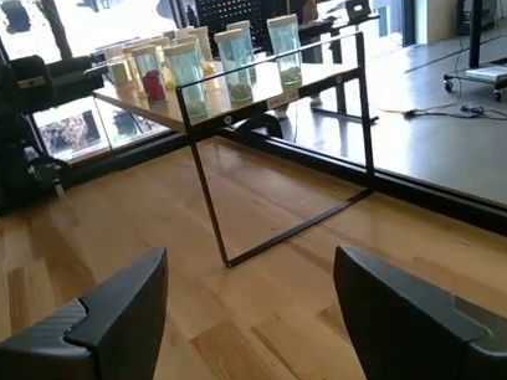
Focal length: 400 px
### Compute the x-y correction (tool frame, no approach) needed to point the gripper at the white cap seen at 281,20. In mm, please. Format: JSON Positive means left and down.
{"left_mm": -47, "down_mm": -74}

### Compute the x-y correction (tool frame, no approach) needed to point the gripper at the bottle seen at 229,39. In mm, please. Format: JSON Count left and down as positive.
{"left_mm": 2, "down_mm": -58}

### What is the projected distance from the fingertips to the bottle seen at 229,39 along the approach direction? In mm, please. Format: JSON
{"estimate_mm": 305}

